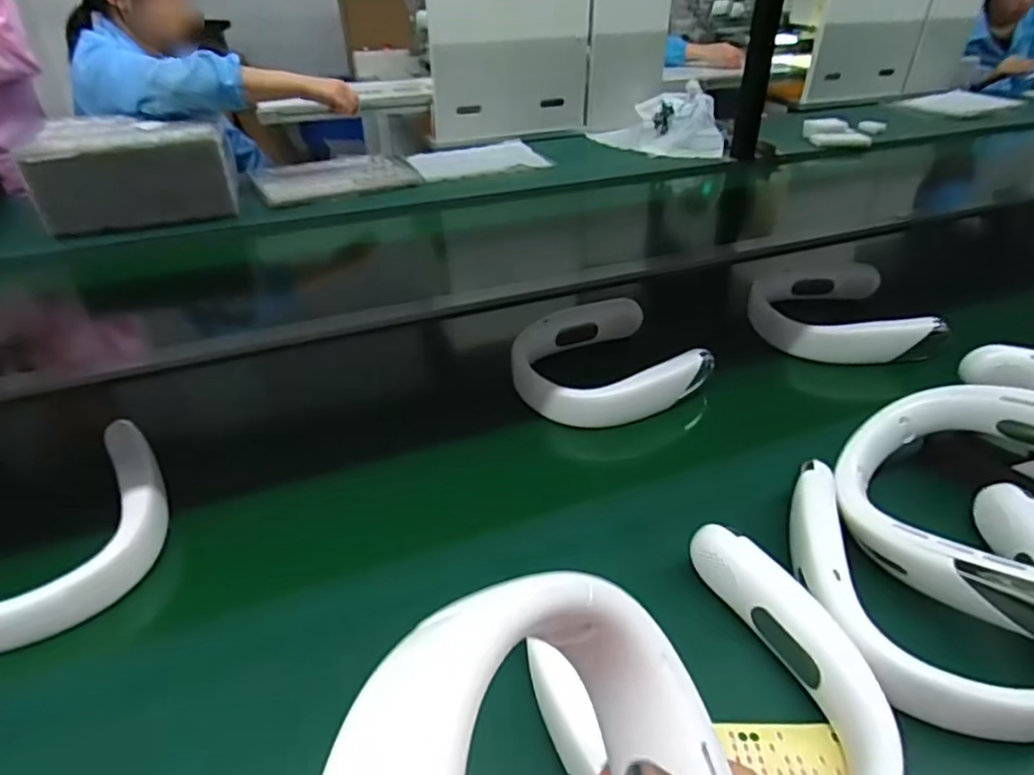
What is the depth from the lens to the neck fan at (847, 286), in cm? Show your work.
Opposite edges: (749, 321), (945, 322)
Actual size across the line of sight ≈ 25.4 cm
Size in the image = sqrt((945 - 749)^2 + (322 - 321)^2) = 196 px
Focal length ≈ 620 px
Distance = focal length * actual size / size in the image = 620 * 25.4 / 196 = 80.3 cm
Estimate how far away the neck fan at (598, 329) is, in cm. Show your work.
Opposite edges: (520, 397), (708, 350)
Actual size across the line of sight ≈ 22.3 cm
Size in the image = sqrt((708 - 520)^2 + (397 - 350)^2) = 194 px
Distance = focal length * actual size / size in the image = 620 * 22.3 / 194 = 71.3 cm
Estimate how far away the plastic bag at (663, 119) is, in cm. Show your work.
Opposite edges: (586, 134), (722, 134)
Actual size across the line of sight ≈ 34.7 cm
Size in the image = 722 - 586 = 136 px
Distance = focal length * actual size / size in the image = 620 * 34.7 / 136 = 158.2 cm
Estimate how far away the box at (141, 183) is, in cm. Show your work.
Opposite edges: (24, 181), (233, 158)
Actual size across the line of sight ≈ 39.8 cm
Size in the image = sqrt((233 - 24)^2 + (181 - 158)^2) = 210 px
Distance = focal length * actual size / size in the image = 620 * 39.8 / 210 = 117.5 cm
